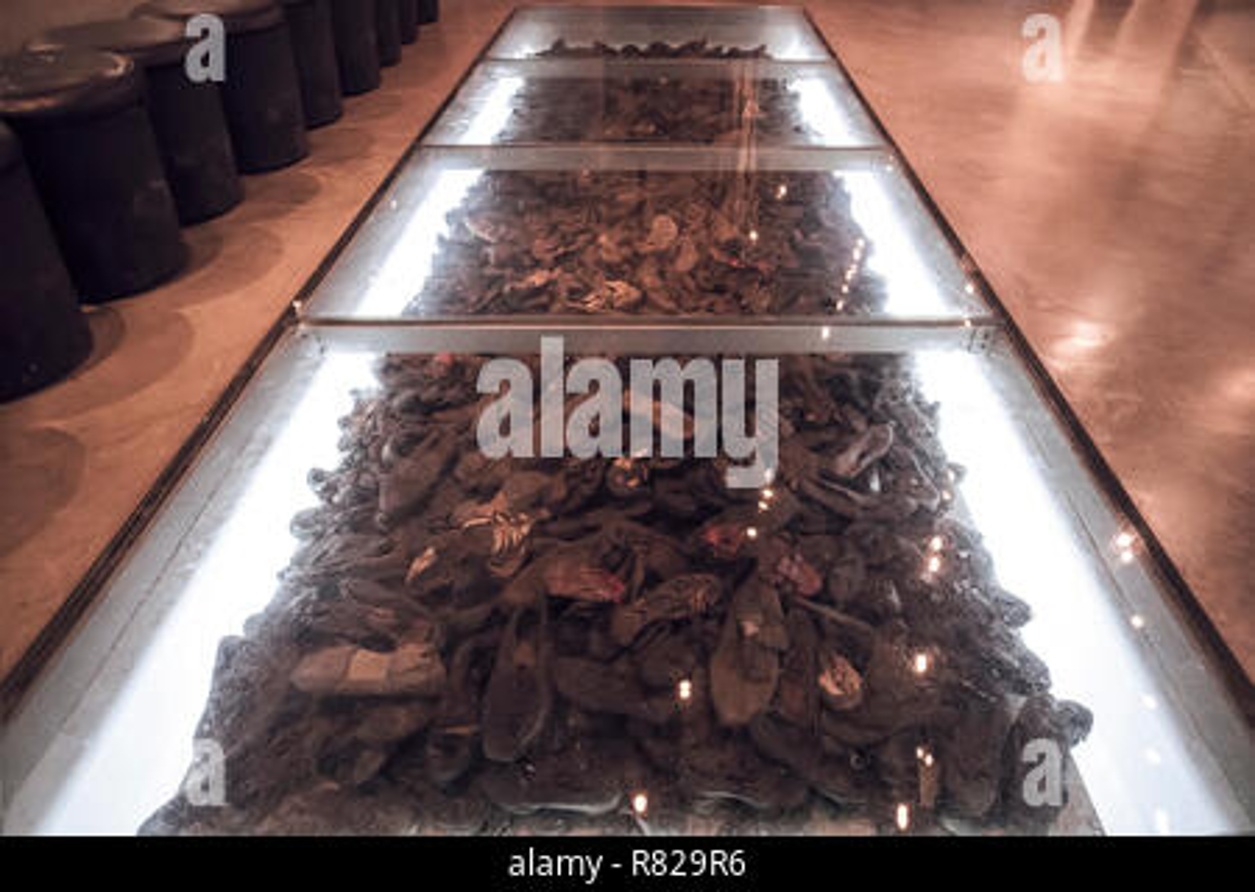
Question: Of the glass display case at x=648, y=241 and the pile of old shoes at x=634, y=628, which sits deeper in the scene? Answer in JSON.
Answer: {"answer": "glass display case"}

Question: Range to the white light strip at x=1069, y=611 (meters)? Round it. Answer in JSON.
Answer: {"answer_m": 1.6}

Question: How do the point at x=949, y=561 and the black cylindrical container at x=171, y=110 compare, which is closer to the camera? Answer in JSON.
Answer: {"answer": "point at x=949, y=561"}

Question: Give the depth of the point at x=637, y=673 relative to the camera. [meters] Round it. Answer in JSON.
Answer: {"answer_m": 1.5}

